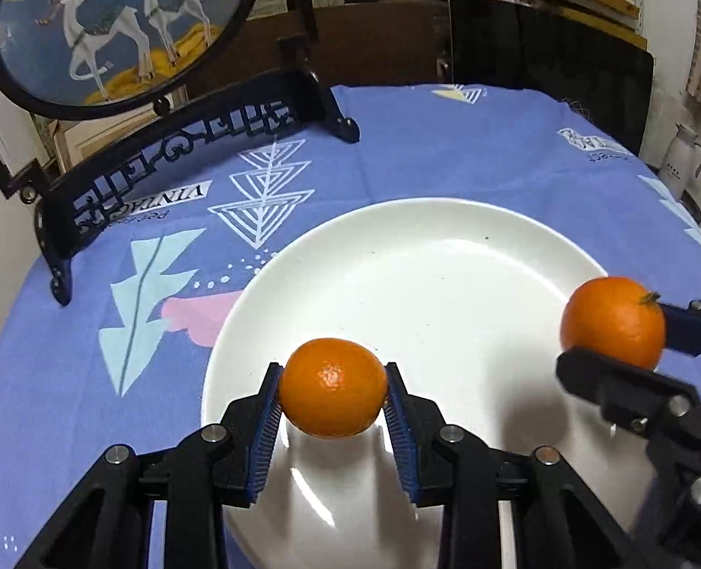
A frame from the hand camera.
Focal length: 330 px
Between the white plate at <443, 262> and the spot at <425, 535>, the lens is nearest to the spot at <425, 535>.
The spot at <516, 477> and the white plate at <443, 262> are 6.5 inches apart.
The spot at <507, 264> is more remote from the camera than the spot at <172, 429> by 1.8 inches.
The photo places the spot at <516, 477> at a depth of 2.5 inches.
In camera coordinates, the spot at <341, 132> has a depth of 14.1 inches.
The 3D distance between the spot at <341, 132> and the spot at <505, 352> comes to 12.0 inches.
